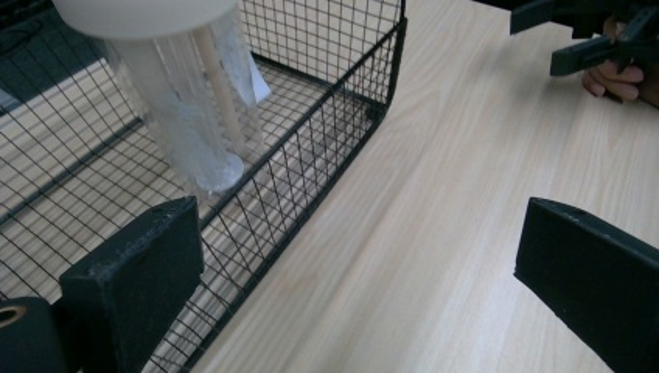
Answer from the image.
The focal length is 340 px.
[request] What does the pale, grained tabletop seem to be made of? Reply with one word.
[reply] Wood
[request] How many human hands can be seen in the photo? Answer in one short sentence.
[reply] One human hand can be seen.
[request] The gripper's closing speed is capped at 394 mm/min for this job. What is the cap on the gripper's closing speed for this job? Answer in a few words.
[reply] 394 mm/min
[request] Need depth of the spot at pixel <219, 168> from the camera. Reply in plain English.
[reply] 23.3 centimeters from the camera.
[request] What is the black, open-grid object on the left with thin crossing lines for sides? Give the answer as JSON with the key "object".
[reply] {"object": "wire basket"}
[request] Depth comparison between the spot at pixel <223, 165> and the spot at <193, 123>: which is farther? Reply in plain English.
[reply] The spot at pixel <223, 165> is deeper.
